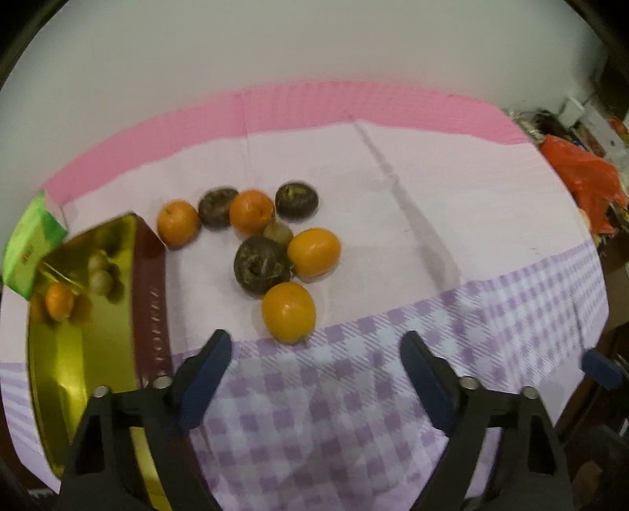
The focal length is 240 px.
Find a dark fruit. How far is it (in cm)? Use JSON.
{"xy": [260, 265], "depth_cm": 16.9}
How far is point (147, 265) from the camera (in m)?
0.158
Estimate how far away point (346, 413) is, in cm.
14.7
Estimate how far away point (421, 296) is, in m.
0.189
